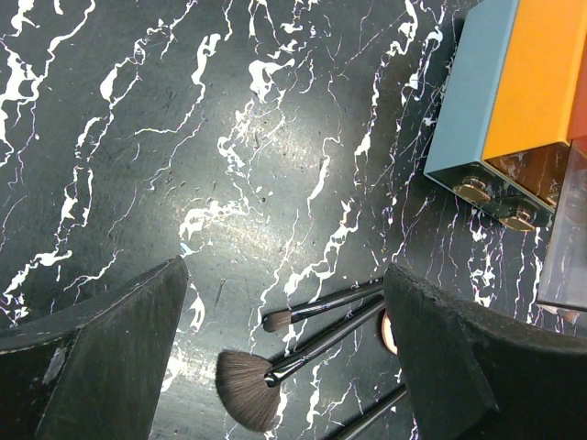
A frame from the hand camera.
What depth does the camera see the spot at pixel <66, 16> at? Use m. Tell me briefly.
0.270m.

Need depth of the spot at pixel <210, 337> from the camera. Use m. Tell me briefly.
Close to 0.300m.

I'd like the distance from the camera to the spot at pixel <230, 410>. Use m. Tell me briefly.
Maybe 0.298m.

